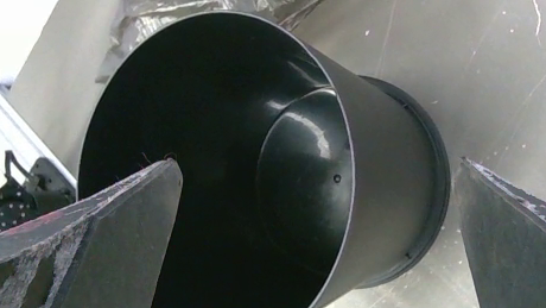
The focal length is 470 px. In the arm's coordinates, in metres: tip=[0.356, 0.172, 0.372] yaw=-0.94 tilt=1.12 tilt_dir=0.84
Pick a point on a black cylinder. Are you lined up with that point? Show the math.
Black cylinder: at (316, 167)
Where the gripper would land, going straight down: (452, 192)
Error right in the picture ~ -0.147 m
Error up in the picture ~ 0.027 m
Picture right, in the arm's axes = (cos(yaw), sin(yaw)) = (cos(-0.94), sin(-0.94)) = (0.590, -0.808)
Picture up, in the arm's axes = (-sin(yaw), cos(yaw)) = (0.808, 0.590)
Move = error right * picture right + error up * picture up = -0.147 * (0.590, -0.808) + 0.027 * (0.808, 0.590) = (-0.065, 0.135) m
Target = tip + move = (0.356, 0.172) + (-0.065, 0.135) = (0.291, 0.307) m
Length of the move = sqrt((-0.065)**2 + 0.135**2) = 0.150 m
Lined up (within 0.02 m)? 0.150 >= 0.02, so no
